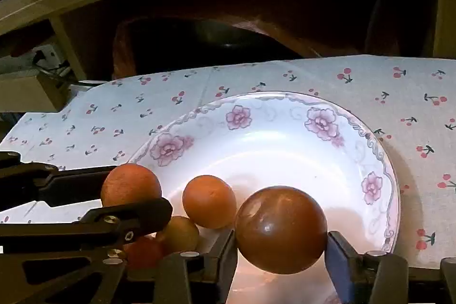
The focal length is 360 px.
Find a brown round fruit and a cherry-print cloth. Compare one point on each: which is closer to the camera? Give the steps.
Brown round fruit: at (279, 224), depth: about 12.9 cm
Cherry-print cloth: at (454, 129), depth: about 23.9 cm
Comparison: 12.9 < 23.9
Closer: brown round fruit
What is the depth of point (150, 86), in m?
0.357
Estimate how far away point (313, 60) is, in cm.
32.2
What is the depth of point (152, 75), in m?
0.369
